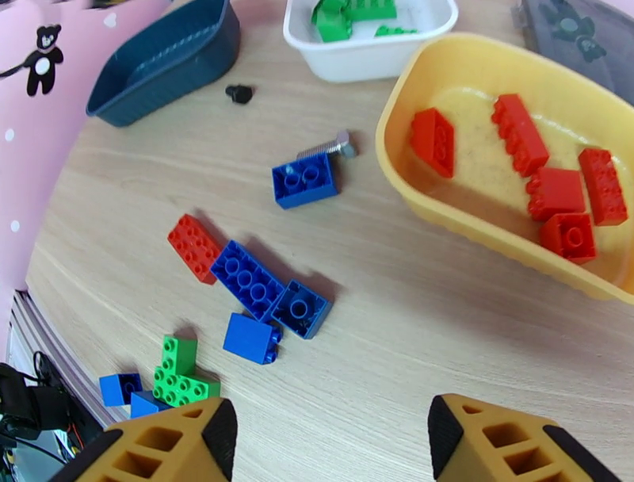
To reach the silver bolt, what x, y, z offset in cm should be added to the fingertip position? Axes are the camera's: x right, y down, z forward.
[1.0, -13.1, 16.9]
